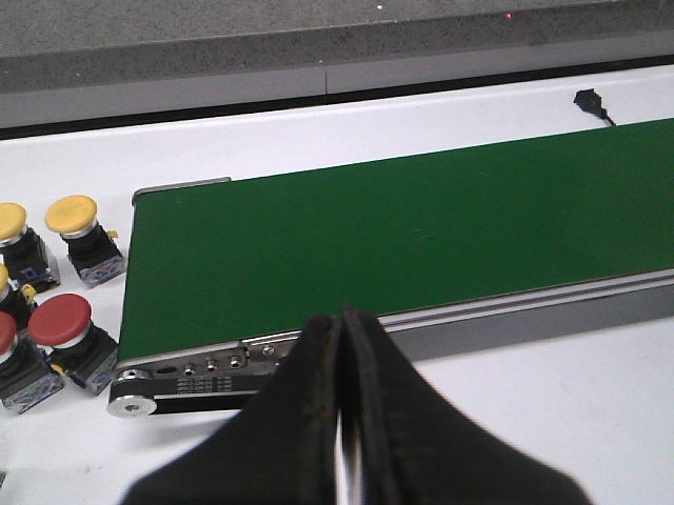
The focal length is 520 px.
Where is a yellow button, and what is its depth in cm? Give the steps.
Location: (71, 215)
Opposite edges: (46, 214), (95, 214)
Size in pixels = 95 - 46 = 49 px
True size ≈ 3.6 cm
Depth = focal length · true size / size in pixels = 520 · 3.6 / 49 = 38.2 cm
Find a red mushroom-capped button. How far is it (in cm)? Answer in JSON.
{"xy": [61, 318], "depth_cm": 33.7}
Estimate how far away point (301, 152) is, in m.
0.556
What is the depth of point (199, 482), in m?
0.055
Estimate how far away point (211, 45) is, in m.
0.534
